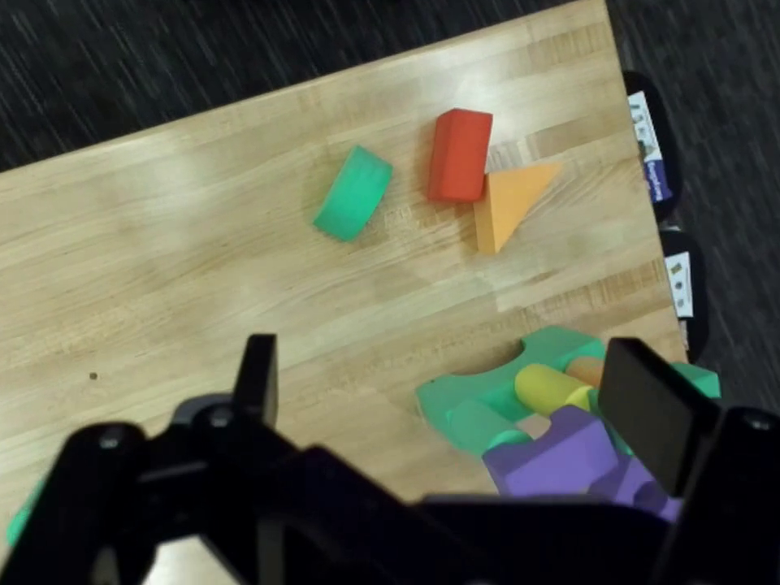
How wide is the red block at x=463, y=124 where the fingers would close on it? Report lengths in inches. Just the number. 1.8
How much is the width of the green foam-like half-round block at x=361, y=181? Report lengths in inches. Just the number. 1.6
how long is the red block at x=463, y=124
Report lengths in inches. Just the number. 3.1
Depth reading at the red block at x=463, y=124? Report lengths in inches. Just the number. 19.9
How long is the green foam-like half-round block at x=361, y=181, measured along its longest visible side? Report lengths in inches. Just the number. 3.0
Where along the depth axis is the green foam-like half-round block at x=361, y=181, counting from the camera? Report lengths in inches. Just the number. 19.5
